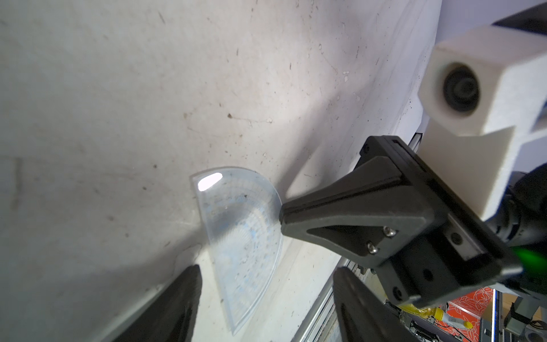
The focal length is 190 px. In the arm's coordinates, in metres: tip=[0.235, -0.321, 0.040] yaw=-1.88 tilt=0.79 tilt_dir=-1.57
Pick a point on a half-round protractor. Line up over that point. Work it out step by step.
Half-round protractor: pixel (242, 237)
Where the gripper would land: (236, 249)
Offset right in the image ≈ 0.004 m
Offset up in the image ≈ 0.006 m
Image right, in the arm's axes = (cos(yaw), sin(yaw)) = (cos(-1.88), sin(-1.88)) = (-0.304, -0.953)
Image up, in the arm's axes = (-sin(yaw), cos(yaw)) = (0.953, -0.304)
Move = offset right · image right + offset up · image up = 0.004 · (-0.304, -0.953) + 0.006 · (0.953, -0.304) = (0.005, -0.006) m
Target = tip + move = (0.235, -0.321) + (0.005, -0.006) = (0.240, -0.327) m
Distance to move = √(0.005² + (-0.006)²) = 0.008 m
Lined up already (within 0.02 m)? 0.008 < 0.02, so yes
